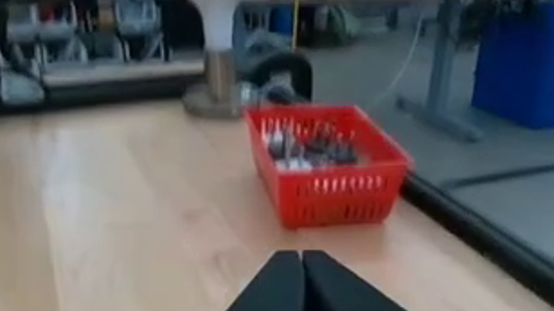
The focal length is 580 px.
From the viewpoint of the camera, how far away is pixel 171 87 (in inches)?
30.27

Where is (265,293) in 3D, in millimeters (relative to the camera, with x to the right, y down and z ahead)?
(-2, 20, 84)

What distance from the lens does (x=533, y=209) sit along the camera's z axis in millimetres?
2261

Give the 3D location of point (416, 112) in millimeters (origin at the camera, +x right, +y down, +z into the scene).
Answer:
(739, -229, 3185)

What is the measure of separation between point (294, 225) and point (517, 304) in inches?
6.68

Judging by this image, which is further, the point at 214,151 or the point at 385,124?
the point at 385,124

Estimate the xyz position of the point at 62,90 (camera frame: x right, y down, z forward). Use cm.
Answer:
(-27.6, -8.3, 73.5)

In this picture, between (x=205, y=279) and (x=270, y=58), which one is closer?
(x=205, y=279)

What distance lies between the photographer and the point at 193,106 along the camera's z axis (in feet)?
2.331

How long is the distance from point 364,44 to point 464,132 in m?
1.831

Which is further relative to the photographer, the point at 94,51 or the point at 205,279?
the point at 94,51

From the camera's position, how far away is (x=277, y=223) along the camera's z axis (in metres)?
0.477

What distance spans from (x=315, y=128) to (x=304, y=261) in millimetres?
477

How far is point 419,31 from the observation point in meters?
4.437

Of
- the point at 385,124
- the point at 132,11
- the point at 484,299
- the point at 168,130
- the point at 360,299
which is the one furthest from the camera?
the point at 385,124

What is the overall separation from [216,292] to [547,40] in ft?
9.459

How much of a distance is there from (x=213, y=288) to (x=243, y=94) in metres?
0.385

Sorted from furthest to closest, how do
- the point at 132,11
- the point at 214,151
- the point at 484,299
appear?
the point at 132,11 → the point at 214,151 → the point at 484,299

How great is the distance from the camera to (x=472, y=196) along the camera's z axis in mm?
2340

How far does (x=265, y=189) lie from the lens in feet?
1.760

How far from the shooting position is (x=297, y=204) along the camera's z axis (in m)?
0.458

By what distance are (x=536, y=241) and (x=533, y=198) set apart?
1.105 feet

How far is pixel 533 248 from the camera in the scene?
426 millimetres
